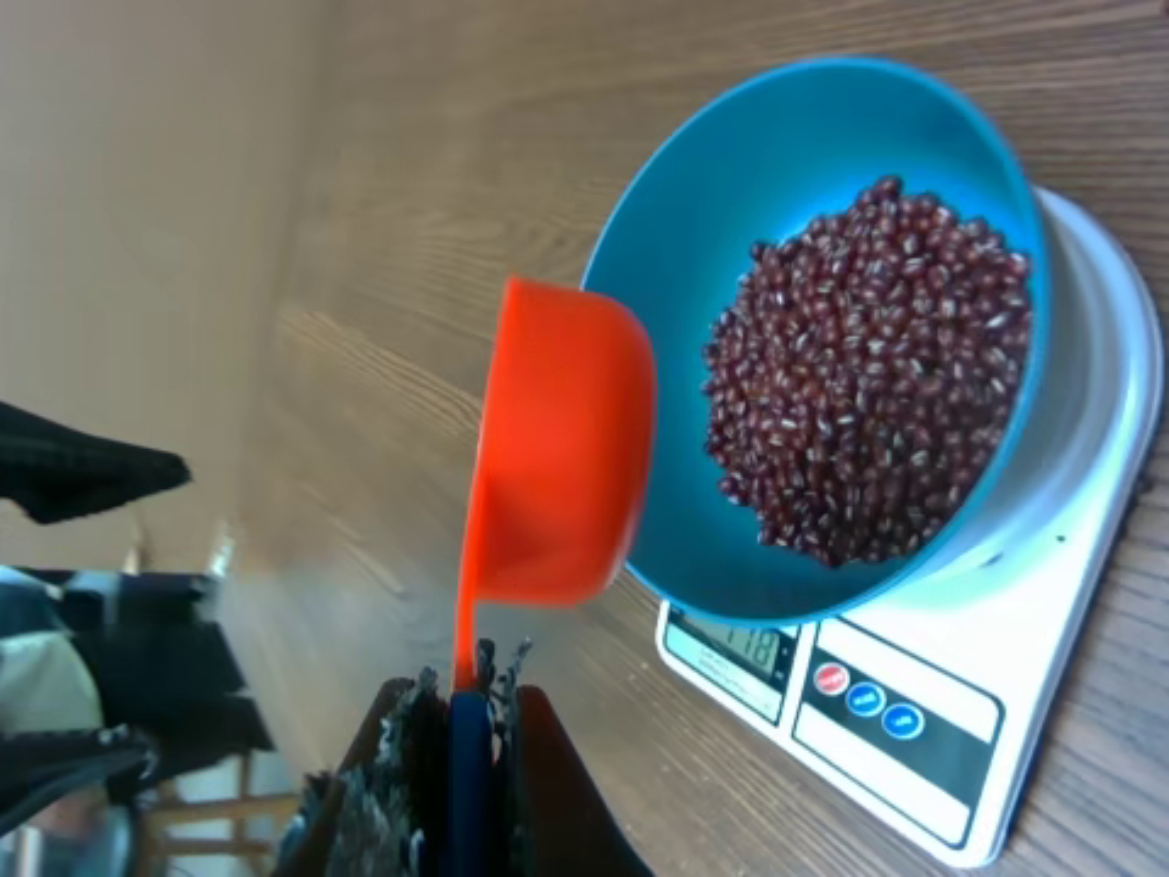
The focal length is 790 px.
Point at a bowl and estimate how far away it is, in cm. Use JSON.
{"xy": [834, 123], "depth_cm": 24.9}
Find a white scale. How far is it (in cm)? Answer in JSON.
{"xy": [899, 693], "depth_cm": 26.8}
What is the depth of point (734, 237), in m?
0.303
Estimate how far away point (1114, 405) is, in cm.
22.1
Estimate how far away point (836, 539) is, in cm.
26.2
